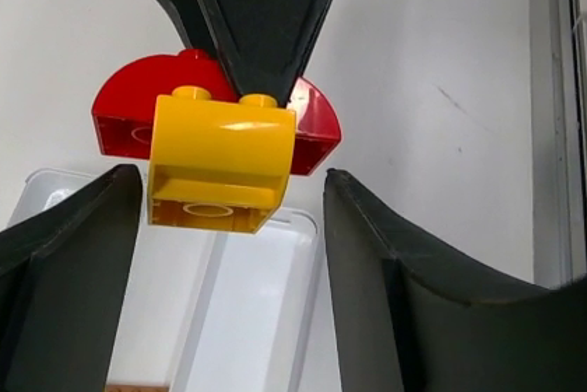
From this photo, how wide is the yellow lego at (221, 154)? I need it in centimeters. I'd say 3.1cm.
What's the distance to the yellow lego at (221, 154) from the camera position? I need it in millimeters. The yellow lego at (221, 154) sits about 123mm away.
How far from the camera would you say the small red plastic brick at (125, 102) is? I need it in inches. The camera is 5.4in from the small red plastic brick at (125, 102).
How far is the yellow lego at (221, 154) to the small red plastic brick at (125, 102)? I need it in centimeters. It comes to 3.2cm.
